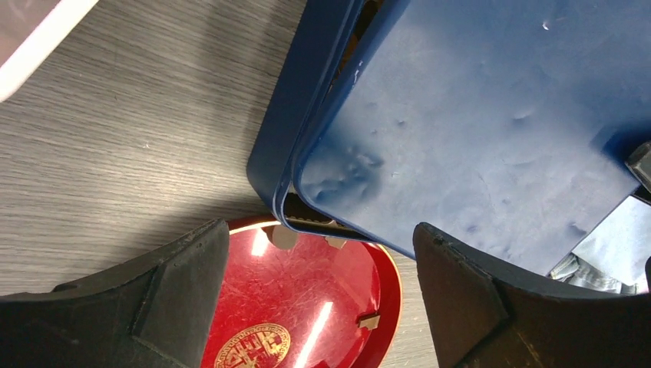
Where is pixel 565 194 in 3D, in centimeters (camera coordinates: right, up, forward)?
(13.7, -0.5, 18.7)

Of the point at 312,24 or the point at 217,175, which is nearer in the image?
the point at 312,24

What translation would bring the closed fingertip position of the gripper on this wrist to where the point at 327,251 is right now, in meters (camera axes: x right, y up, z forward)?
(0.004, -0.039, 0.141)

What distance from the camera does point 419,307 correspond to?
1.344ft

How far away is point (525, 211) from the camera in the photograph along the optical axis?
18.9 cm

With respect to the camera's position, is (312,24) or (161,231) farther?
(161,231)

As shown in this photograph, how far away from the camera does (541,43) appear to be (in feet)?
0.49

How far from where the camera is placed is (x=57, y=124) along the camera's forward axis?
0.554ft

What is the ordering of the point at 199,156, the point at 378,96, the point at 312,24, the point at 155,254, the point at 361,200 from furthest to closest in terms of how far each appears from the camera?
1. the point at 199,156
2. the point at 312,24
3. the point at 361,200
4. the point at 378,96
5. the point at 155,254

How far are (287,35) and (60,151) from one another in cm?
14.3

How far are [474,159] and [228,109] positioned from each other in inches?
5.77

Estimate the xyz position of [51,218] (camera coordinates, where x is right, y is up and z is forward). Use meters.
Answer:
(-0.154, -0.018, 0.185)

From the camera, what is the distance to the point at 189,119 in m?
0.20

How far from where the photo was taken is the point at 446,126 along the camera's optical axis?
0.517 feet

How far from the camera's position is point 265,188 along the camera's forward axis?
200 mm

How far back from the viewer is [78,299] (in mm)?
60

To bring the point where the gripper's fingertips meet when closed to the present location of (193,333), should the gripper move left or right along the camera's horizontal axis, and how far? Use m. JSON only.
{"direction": "left", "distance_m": 0.041}

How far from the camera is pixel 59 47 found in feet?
0.52

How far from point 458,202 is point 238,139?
0.14m

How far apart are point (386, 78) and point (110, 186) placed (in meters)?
0.17

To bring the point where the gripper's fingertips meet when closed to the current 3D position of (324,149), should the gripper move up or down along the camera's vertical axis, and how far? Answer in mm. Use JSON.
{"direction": "up", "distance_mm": 34}

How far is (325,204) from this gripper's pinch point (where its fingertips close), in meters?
0.01

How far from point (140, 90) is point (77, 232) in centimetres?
9.3

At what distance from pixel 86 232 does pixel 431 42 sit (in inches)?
8.45

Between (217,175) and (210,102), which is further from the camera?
(217,175)

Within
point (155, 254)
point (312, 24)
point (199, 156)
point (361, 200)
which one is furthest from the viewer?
point (199, 156)

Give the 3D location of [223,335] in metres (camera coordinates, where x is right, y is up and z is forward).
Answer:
(-0.084, -0.124, 0.274)
